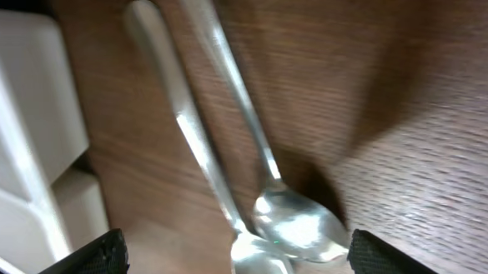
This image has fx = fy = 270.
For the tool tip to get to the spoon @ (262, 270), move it 15 mm to the right, 68 mm down and 47 mm forward.
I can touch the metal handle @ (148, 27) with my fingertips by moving 40 mm to the left, 69 mm up and 60 mm forward.
